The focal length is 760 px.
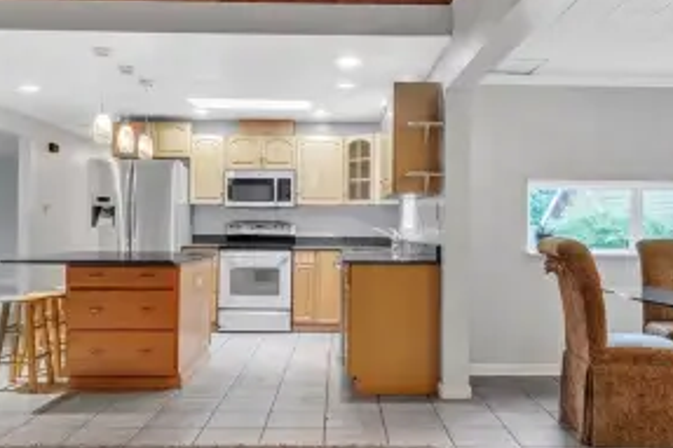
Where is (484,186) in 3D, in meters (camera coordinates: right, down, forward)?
(1.09, -0.27, 5.59)

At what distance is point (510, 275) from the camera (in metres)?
5.59

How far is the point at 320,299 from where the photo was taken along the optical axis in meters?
7.61

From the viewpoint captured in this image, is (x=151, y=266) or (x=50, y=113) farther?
(x=50, y=113)

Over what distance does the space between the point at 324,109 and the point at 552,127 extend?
90.7 inches

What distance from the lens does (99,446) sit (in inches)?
140

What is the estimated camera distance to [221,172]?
26.5ft

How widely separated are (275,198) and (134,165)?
1851 millimetres

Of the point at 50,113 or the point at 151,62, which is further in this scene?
the point at 50,113

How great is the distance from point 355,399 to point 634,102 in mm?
3046

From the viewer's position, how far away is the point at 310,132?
26.6 ft

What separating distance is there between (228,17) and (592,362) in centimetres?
270

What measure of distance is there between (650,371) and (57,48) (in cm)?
383

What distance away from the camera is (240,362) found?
233 inches

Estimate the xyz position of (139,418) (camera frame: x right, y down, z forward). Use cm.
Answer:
(-106, 106, 413)

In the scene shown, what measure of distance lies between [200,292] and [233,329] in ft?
6.36

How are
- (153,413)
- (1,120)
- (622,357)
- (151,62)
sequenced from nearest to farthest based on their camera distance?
1. (622,357)
2. (153,413)
3. (151,62)
4. (1,120)

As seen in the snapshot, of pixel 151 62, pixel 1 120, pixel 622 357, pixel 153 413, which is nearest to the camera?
pixel 622 357

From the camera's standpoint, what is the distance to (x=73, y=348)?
4.80 metres

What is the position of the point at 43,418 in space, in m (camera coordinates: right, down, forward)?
(-1.58, 1.05, 4.12)

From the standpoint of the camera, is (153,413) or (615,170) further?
(615,170)

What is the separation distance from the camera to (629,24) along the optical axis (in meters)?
4.08

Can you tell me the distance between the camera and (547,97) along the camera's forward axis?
5610mm
